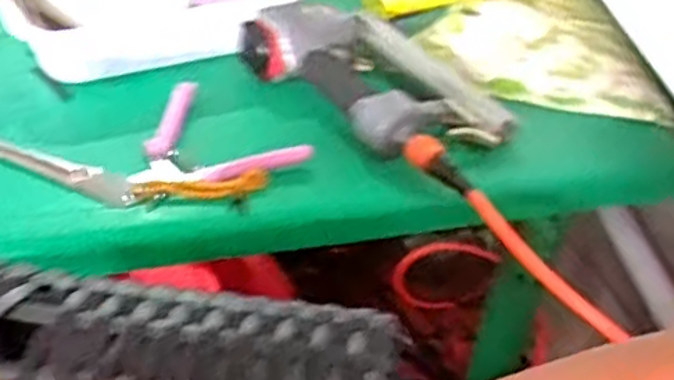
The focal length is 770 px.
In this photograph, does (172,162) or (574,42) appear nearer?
(172,162)

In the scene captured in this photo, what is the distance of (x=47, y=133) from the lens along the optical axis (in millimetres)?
673

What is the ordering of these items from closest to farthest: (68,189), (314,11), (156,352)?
(156,352) → (68,189) → (314,11)

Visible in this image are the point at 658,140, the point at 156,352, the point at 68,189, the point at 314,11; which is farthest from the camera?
the point at 314,11

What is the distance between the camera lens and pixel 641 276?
77.9 centimetres

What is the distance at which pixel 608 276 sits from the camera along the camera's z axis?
83.9cm

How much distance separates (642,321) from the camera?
0.807 metres

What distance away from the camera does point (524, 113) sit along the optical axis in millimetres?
747

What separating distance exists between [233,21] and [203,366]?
0.444 m

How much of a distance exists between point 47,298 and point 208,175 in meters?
0.258

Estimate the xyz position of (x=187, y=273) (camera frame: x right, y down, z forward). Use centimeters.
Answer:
(-18.4, 10.4, 95.3)

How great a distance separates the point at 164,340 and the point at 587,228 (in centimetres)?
61.9

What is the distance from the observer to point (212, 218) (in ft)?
2.017

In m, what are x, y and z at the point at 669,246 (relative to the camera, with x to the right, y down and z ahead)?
(0.324, 0.055, 0.763)

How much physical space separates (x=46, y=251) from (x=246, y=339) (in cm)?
28.3

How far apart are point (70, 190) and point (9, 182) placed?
5.3 cm

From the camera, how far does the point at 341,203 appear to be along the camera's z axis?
631 millimetres

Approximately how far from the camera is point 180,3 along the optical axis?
29.83 inches

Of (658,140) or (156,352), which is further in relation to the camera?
(658,140)

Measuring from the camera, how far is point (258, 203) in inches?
24.44

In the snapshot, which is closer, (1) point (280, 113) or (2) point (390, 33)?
(1) point (280, 113)

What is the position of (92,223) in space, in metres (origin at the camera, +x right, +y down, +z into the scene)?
(-0.190, 0.026, 0.599)

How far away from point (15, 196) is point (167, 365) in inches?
12.35
